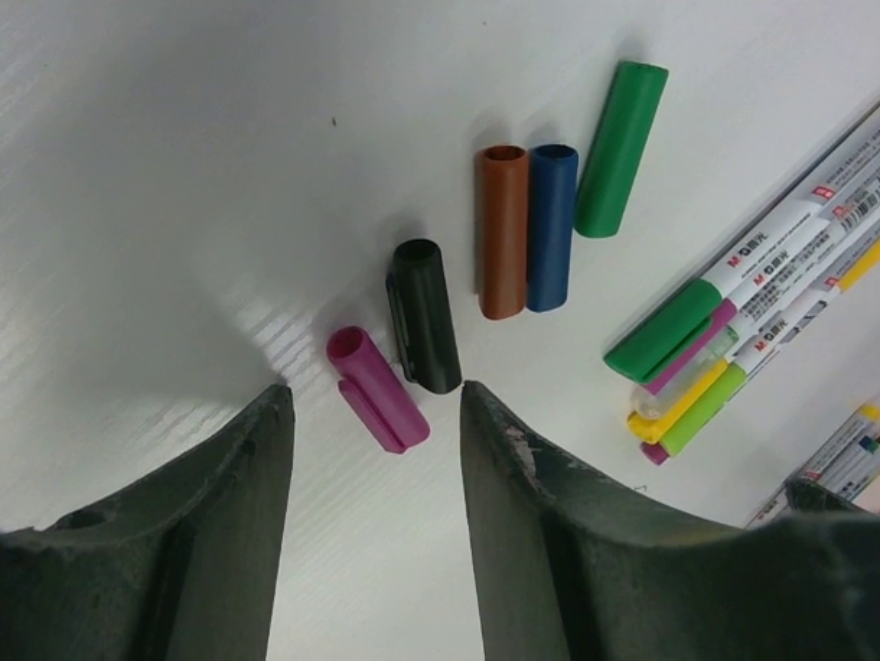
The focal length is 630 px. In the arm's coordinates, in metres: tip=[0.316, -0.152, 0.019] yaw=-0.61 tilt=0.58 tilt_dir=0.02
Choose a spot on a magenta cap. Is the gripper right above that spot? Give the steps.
Magenta cap: pixel (370, 387)
Going straight down, the gripper lands at: (372, 392)
Error right in the picture ≈ 0.000 m
Error up in the picture ≈ 0.002 m
Picture right, in the arm's axes = (cos(yaw), sin(yaw)) = (cos(-0.61), sin(-0.61)) = (0.820, -0.573)
Picture up, in the arm's axes = (-sin(yaw), cos(yaw)) = (0.573, 0.820)
Move = error right * picture right + error up * picture up = 0.000 * (0.820, -0.573) + 0.002 * (0.573, 0.820) = (0.001, 0.002) m
Target = tip + move = (0.316, -0.152) + (0.001, 0.002) = (0.317, -0.150) m
Length of the move = sqrt(0.001^2 + 0.002^2) = 0.002 m
Lined up (within 0.02 m)? 0.002 < 0.02, so yes
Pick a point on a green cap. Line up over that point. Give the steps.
Green cap: pixel (701, 412)
Going straight down, the gripper lands at: (372, 392)
Error right in the picture ≈ 0.137 m
Error up in the picture ≈ -0.060 m
Picture right, in the arm's axes = (cos(yaw), sin(yaw)) = (cos(-0.61), sin(-0.61)) = (0.820, -0.573)
Picture up, in the arm's axes = (-sin(yaw), cos(yaw)) = (0.573, 0.820)
Move = error right * picture right + error up * picture up = 0.137 * (0.820, -0.573) + (-0.060) * (0.573, 0.820) = (0.078, -0.128) m
Target = tip + move = (0.316, -0.152) + (0.078, -0.128) = (0.394, -0.280) m
Length of the move = sqrt(0.078^2 + (-0.128)^2) = 0.150 m
Already lined up (within 0.02 m)? 0.150 >= 0.02, so no
